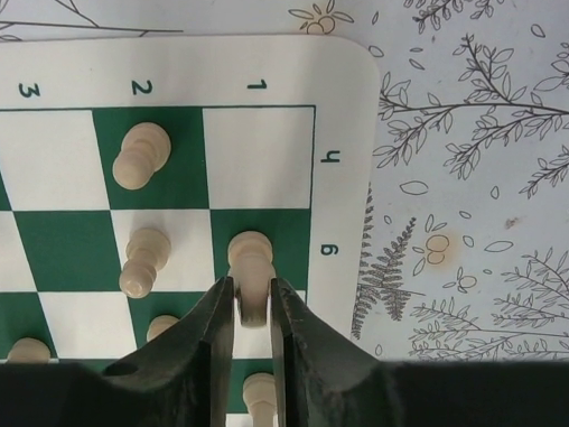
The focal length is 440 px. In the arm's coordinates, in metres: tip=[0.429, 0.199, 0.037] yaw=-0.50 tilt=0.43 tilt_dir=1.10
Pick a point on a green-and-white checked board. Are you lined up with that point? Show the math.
Green-and-white checked board: pixel (9, 131)
Where the gripper would land: (249, 289)
Offset right in the image: about -0.081 m
Offset up in the image: about 0.050 m
Image right, in the arm's axes = (cos(yaw), sin(yaw)) = (cos(-0.50), sin(-0.50)) = (0.878, -0.479)
Image up, in the arm's axes = (-sin(yaw), cos(yaw)) = (0.479, 0.878)
Move = offset right * image right + offset up * image up = -0.081 * (0.878, -0.479) + 0.050 * (0.479, 0.878) = (-0.047, 0.083) m
Goal = tip + move = (0.429, 0.199) + (-0.047, 0.083) = (0.382, 0.282) m
Length of the move = sqrt((-0.047)^2 + 0.083^2) = 0.095 m
Lined up (within 0.02 m)? 0.095 >= 0.02, so no
